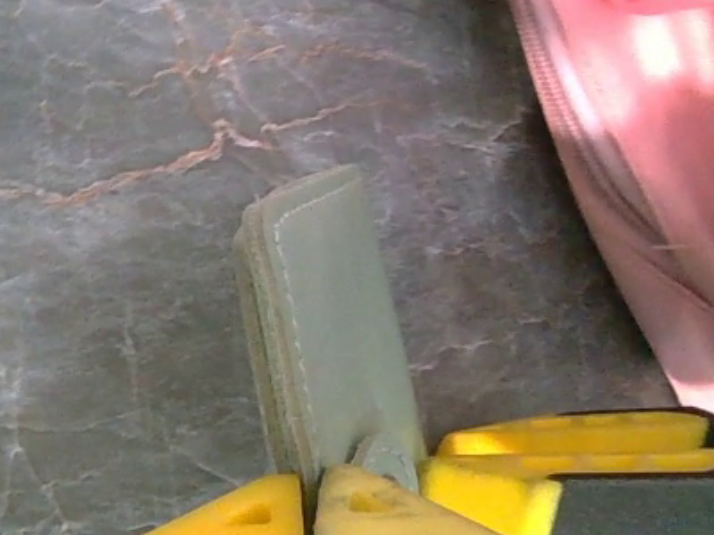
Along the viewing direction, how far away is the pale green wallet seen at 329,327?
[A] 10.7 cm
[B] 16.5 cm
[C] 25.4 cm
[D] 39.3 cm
A
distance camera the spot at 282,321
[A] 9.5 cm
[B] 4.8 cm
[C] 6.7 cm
A
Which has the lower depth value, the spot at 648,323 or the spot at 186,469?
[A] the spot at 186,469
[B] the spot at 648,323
A
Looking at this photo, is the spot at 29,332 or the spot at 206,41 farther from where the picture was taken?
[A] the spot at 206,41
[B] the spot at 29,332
A
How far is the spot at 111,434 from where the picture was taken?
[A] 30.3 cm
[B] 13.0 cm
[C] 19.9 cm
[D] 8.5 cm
B
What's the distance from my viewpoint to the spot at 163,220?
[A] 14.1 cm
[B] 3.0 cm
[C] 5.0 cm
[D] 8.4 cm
A
